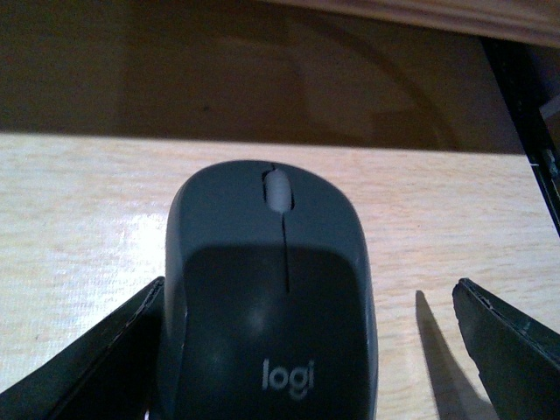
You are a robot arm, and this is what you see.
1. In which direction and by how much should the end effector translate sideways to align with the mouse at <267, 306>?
Left: 11 mm.
